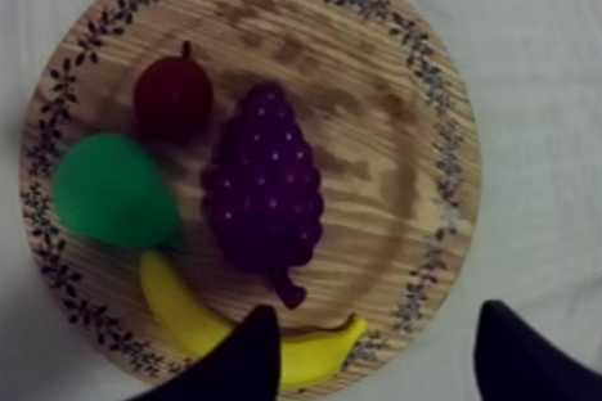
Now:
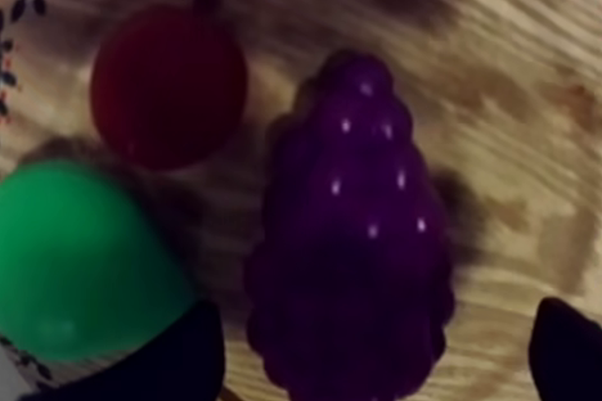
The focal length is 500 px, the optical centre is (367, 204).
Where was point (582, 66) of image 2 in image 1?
[390, 83]
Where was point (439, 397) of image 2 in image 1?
[332, 296]
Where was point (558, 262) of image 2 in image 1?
[394, 198]
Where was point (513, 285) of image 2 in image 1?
[367, 214]
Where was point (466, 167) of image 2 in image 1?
[329, 144]
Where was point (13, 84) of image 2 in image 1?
[74, 101]
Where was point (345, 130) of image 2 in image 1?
[260, 113]
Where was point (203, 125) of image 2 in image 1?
[194, 111]
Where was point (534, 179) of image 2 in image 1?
[370, 148]
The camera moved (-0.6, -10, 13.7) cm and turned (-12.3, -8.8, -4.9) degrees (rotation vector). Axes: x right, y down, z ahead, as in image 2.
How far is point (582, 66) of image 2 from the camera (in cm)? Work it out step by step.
In image 1: (390, 83)
Lens distortion: too large to triangulate
Depth by eye: about 17.4 cm
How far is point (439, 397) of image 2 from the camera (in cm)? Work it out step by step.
In image 1: (332, 296)
Lens distortion: too large to triangulate
Depth by eye: about 21.3 cm
